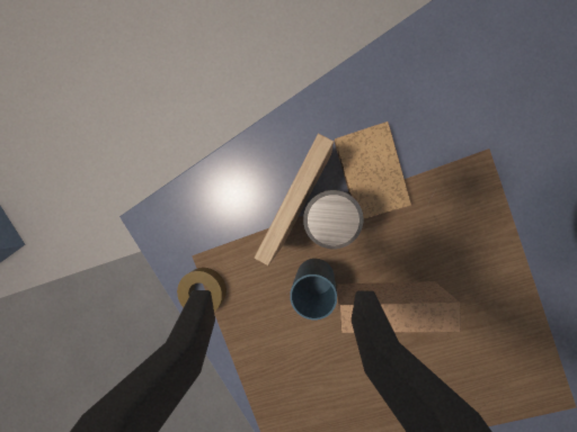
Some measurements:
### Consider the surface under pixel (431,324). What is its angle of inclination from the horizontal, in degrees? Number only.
0

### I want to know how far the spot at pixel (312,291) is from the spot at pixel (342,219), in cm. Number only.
17.4

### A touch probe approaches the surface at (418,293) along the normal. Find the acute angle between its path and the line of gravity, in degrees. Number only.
90

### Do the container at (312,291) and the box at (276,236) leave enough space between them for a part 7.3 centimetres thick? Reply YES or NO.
NO

